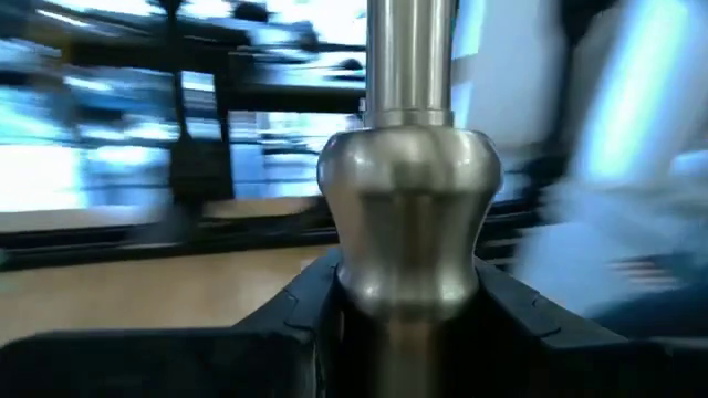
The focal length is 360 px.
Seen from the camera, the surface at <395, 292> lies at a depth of 71 mm.
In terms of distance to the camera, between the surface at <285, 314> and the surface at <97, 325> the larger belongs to the surface at <97, 325>.
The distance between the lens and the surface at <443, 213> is 68 mm.
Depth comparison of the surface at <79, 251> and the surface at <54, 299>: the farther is the surface at <79, 251>.
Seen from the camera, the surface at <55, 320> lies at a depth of 453 mm.
